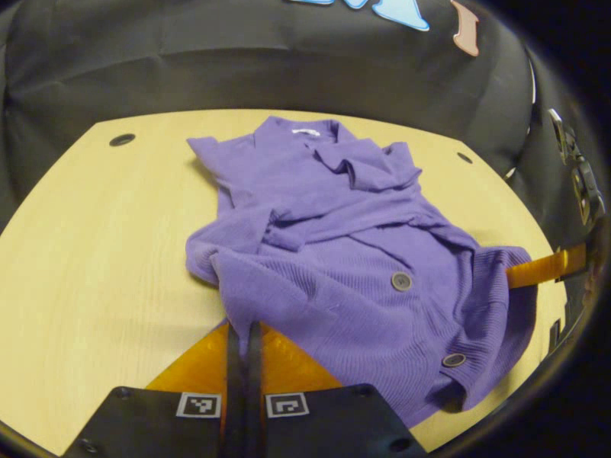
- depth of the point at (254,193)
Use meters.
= 0.256
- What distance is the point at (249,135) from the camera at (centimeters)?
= 38.3
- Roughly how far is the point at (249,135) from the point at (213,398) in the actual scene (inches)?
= 16.3
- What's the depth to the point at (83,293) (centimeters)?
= 15.9
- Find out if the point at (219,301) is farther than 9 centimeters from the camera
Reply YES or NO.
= YES
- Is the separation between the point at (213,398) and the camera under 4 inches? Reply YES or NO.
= YES
